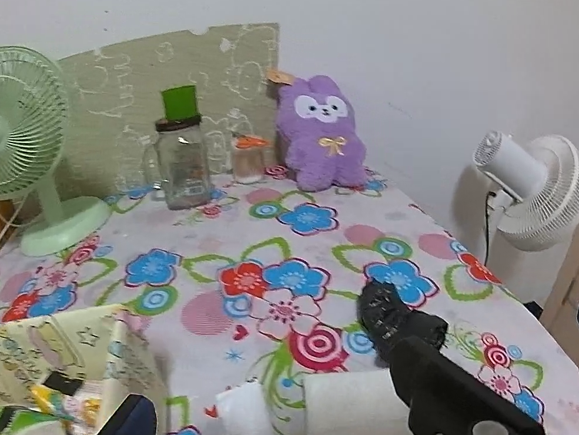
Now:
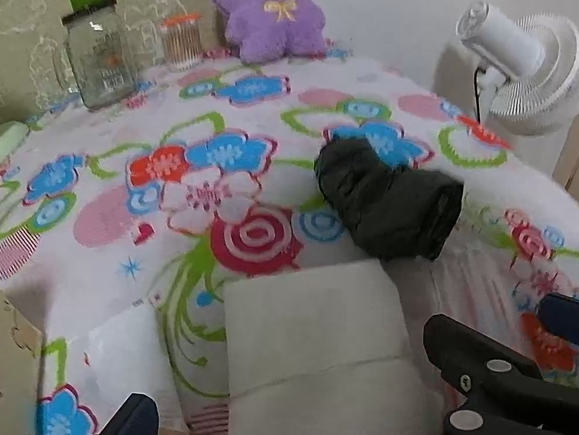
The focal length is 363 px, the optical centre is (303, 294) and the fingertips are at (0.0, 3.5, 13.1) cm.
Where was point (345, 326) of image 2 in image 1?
[375, 405]
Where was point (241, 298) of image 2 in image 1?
[316, 386]
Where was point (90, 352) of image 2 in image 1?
[218, 407]
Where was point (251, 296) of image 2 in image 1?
[322, 385]
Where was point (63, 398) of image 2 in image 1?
[187, 434]
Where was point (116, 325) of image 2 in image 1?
[238, 393]
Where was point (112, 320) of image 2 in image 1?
[234, 389]
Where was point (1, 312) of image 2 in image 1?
[155, 374]
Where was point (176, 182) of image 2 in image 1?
[260, 297]
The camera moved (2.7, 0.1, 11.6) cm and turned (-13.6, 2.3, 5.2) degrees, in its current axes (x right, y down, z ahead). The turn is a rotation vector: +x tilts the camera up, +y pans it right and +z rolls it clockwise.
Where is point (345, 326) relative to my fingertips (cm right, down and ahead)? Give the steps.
Same point in image 1: (375, 405)
Lens distortion: too large to triangulate
Depth ≈ 13.2 cm
Right of the camera = (x - centre x) * depth / focal length = (345 - 303) * 13.2 / 363 = 1.5 cm
Down from the camera = (y - centre y) * depth / focal length = (326 - 294) * 13.2 / 363 = 1.2 cm
From the fingertips = (right, down, depth) - fingertips = (1.5, 1.2, 13.2) - (0.0, 3.5, 13.1) = (1.5, -2.3, 0.1) cm
If I closed now, would that point be between the fingertips? no
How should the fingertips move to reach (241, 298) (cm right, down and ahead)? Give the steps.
Same point in image 1: (316, 386)
Lens distortion: small
Without the rotation = (316, 386) rotated by (13.6, -2.3, -5.2) degrees = (305, 297)
Parallax in x = 305 - 241 = 64 px
Pixels from centre = 305 - 303 = 2 px
Depth = (focal length * move right - pixels from centre * move ahead) / parallax = (363 * 2.7 - 2 * 11.6) / 64 = (980.1 - 23.2) / 64 = 956.9 / 64 = 15.0 cm
Right of the camera = (x - centre x) * depth / focal length = (241 - 303) * 15.0 / 363 = -2.6 cm
Down from the camera = (y - centre y) * depth / focal length = (298 - 294) * 15.0 / 363 = 0.2 cm
From the fingertips = (right, down, depth) - fingertips = (-2.6, 0.2, 15.0) - (0.0, 3.5, 13.1) = (-2.6, -3.3, 1.9) cm
If I closed now, would that point be between the fingertips? no
